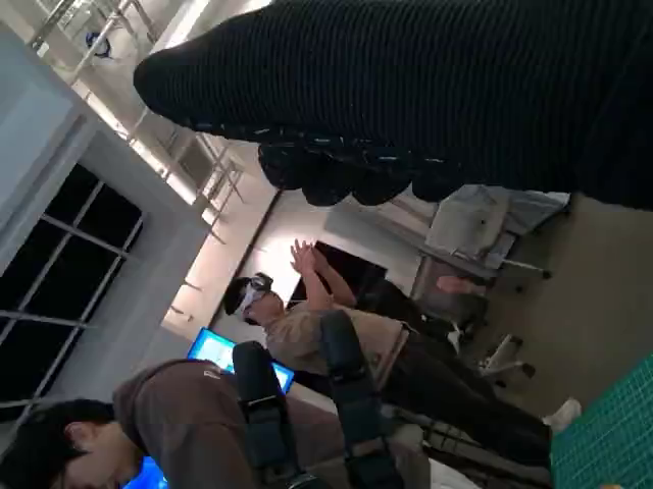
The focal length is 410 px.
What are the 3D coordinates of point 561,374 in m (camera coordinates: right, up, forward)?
(1.208, -0.673, 2.087)

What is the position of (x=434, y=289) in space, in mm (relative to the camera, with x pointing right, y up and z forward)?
(1090, -471, 4114)

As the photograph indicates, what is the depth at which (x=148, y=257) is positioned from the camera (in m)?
3.416

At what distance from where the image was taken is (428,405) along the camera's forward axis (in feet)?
5.282

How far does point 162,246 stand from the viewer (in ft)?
11.367

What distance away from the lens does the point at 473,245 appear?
3.205 metres

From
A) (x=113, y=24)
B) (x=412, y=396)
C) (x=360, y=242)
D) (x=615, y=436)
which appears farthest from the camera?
(x=360, y=242)

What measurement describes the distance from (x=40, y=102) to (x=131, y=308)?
1.903 meters

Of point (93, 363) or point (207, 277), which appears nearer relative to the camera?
point (93, 363)

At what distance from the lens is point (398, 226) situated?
4354 mm

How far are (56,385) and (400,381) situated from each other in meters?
2.927

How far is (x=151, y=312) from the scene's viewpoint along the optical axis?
338.6cm

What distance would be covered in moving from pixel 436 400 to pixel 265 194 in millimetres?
3600

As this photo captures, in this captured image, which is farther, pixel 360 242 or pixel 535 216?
pixel 360 242

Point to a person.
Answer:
(298, 338)

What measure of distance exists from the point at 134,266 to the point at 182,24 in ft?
6.244

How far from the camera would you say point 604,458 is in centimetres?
40.7

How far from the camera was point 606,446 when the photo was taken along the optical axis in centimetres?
41.1
